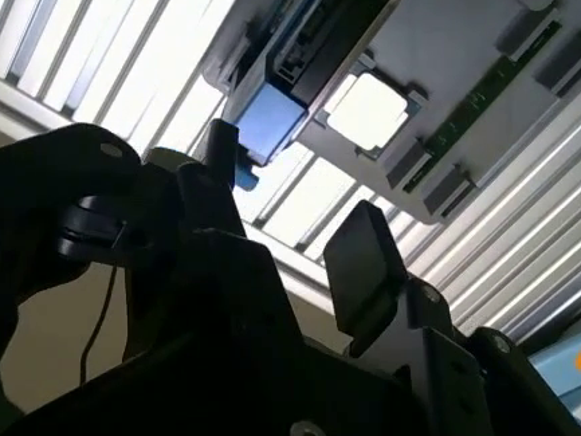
### Say which is more distant from the camera: the point at (447,344) or the point at (468,101).
the point at (468,101)

### Say which is more distant from the camera: the point at (232,112) or the point at (116,125).
the point at (116,125)

### Say which is more distant from the camera: the point at (40,117) or the point at (427,365).
the point at (40,117)

### What distance is the point at (468,224) from the camera at?
41.4 centimetres

